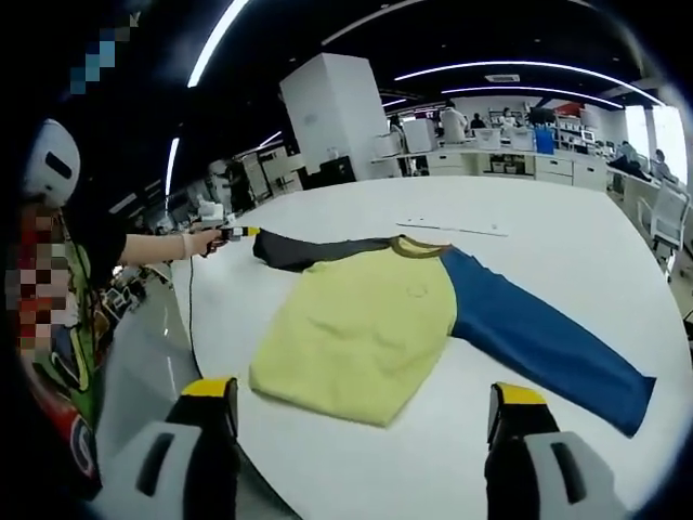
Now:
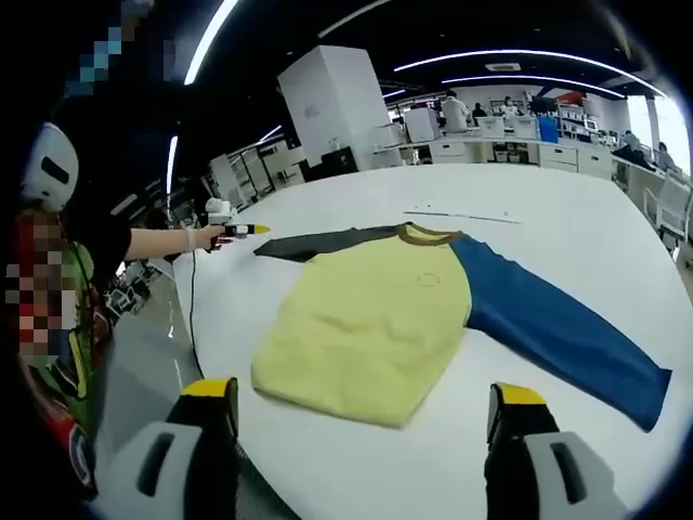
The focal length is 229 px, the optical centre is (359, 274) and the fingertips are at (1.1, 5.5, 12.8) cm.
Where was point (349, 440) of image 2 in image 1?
[338, 437]
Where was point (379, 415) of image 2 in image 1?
[366, 415]
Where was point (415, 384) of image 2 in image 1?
[400, 387]
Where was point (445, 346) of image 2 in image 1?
[429, 353]
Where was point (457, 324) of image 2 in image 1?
[442, 333]
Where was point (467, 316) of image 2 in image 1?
[451, 326]
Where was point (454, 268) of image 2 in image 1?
[442, 280]
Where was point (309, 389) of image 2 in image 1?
[303, 389]
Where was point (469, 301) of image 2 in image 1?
[454, 311]
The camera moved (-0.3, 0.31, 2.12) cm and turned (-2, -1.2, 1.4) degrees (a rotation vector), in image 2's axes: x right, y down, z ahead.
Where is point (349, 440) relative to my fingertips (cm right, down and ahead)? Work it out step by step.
In image 1: (338, 437)
Lens distortion: large, but it mostly cancels out here
Without the rotation = (338, 437) rotated by (2, 1.2, -1.4) degrees = (347, 425)
Disparity in y = 425 - 440 = -15 px
Pixels from centre = 425 - 274 = 151 px
Depth = (focal length · move down - pixels from centre · move ahead) / disparity = (229 · 0.31 - 151 · 2.12) / (-15) = (70.99 - 320.12) / (-15) = -249.13 / (-15) = 16.6 cm
Right of the camera ≈ -0.9 cm
Down from the camera ≈ 14.9 cm
Offset = (right, down, depth) - fingertips = (-0.9, 14.9, 16.6) - (1.1, 5.5, 12.8) = (-2.0, 9.4, 3.8) cm
Between the fingers? no
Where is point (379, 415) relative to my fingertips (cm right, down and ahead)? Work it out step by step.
In image 1: (366, 415)
Lens distortion: too large to triangulate
Estimated depth ≈ 18.3 cm
Right of the camera ≈ 1.9 cm
Down from the camera ≈ 13.1 cm
Offset = (right, down, depth) - fingertips = (1.9, 13.1, 18.3) - (1.1, 5.5, 12.8) = (0.8, 7.6, 5.5) cm
Between the fingers? no
